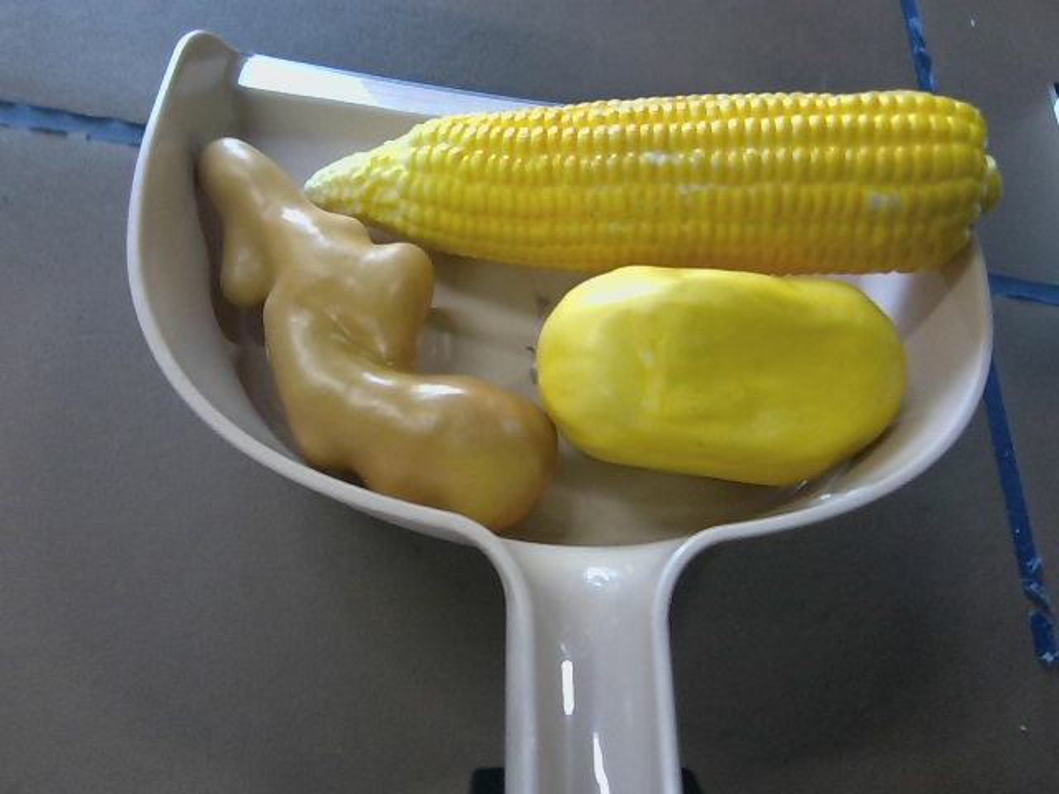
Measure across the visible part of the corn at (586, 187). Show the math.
Real size ≈ 18.9 cm
Edges: (307, 193), (1000, 179)
Size in the image = √((1000 - 307)² + (193 - 179)²) = 693 px
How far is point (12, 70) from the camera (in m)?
0.257
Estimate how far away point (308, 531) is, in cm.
22.9
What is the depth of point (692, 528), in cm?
21.1
